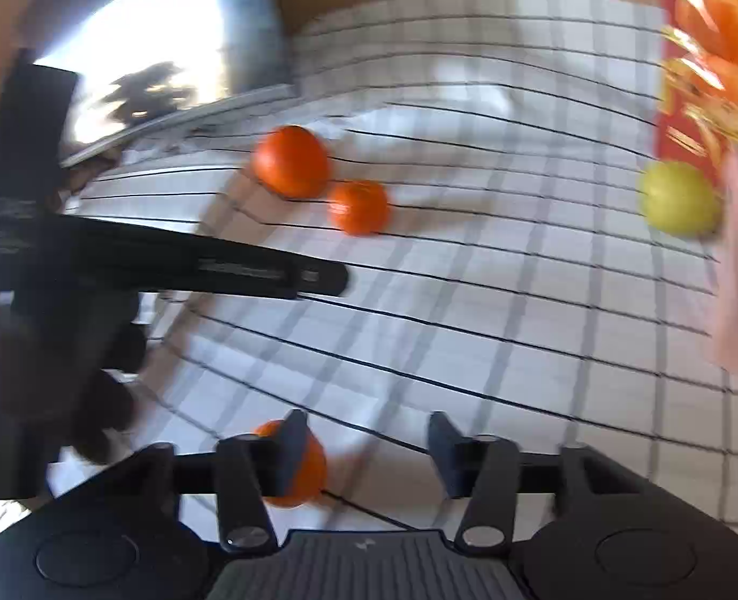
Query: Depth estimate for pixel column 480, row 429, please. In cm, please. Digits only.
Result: 19
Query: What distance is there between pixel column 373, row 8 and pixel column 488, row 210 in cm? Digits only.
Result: 31
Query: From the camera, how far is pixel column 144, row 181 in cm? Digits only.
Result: 49
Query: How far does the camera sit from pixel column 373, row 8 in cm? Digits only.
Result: 40
